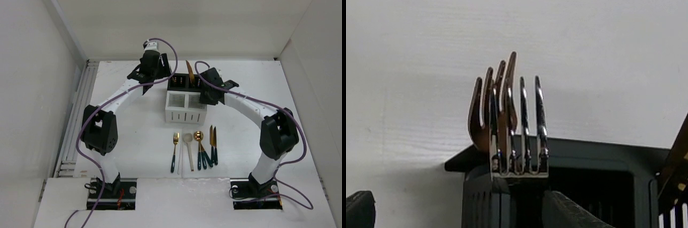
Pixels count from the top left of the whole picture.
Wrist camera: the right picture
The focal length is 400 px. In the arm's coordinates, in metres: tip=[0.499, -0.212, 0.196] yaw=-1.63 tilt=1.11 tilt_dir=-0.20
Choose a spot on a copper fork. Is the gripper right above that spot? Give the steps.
Copper fork: pixel (485, 112)
Spot straight below the gripper: (403, 220)
Offset right in the image ≈ 0.016 m
Offset up in the image ≈ 0.039 m
Image right, in the arm's axes = (cos(yaw), sin(yaw)) = (cos(-1.63), sin(-1.63)) = (-0.059, -0.998)
Image up, in the arm's axes = (-sin(yaw), cos(yaw)) = (0.998, -0.059)
Move = offset right × image right + offset up × image up = 0.016 × (-0.059, -0.998) + 0.039 × (0.998, -0.059) = (0.038, -0.018) m
Goal = tip + move = (0.499, -0.212) + (0.038, -0.018) = (0.537, -0.230) m
Distance to move = √(0.038² + (-0.018)²) = 0.042 m
Lined up (within 0.02 m)? 0.042 ≥ 0.02, so no
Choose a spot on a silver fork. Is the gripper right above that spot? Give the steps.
Silver fork: pixel (520, 176)
Spot straight below the gripper: (403, 220)
Offset right in the image ≈ 0.037 m
Offset up in the image ≈ 0.013 m
Image right, in the arm's axes = (cos(yaw), sin(yaw)) = (cos(-1.63), sin(-1.63)) = (-0.059, -0.998)
Image up, in the arm's axes = (-sin(yaw), cos(yaw)) = (0.998, -0.059)
Move = offset right × image right + offset up × image up = 0.037 × (-0.059, -0.998) + 0.013 × (0.998, -0.059) = (0.011, -0.038) m
Goal = tip + move = (0.499, -0.212) + (0.011, -0.038) = (0.510, -0.250) m
Distance to move = √(0.011² + (-0.038)²) = 0.040 m
Lined up (within 0.02 m)? 0.040 ≥ 0.02, so no
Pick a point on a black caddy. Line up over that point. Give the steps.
Black caddy: pixel (643, 207)
Spot straight below the gripper: (403, 220)
Offset right in the image ≈ 0.121 m
Offset up in the image ≈ 0.001 m
Image right, in the arm's axes = (cos(yaw), sin(yaw)) = (cos(-1.63), sin(-1.63)) = (-0.059, -0.998)
Image up, in the arm's axes = (-sin(yaw), cos(yaw)) = (0.998, -0.059)
Move = offset right × image right + offset up × image up = 0.121 × (-0.059, -0.998) + 0.001 × (0.998, -0.059) = (-0.006, -0.121) m
Goal = tip + move = (0.499, -0.212) + (-0.006, -0.121) = (0.493, -0.333) m
Distance to move = √((-0.006)² + (-0.121)²) = 0.121 m
Lined up to begin with (within 0.02 m)? 0.121 ≥ 0.02, so no
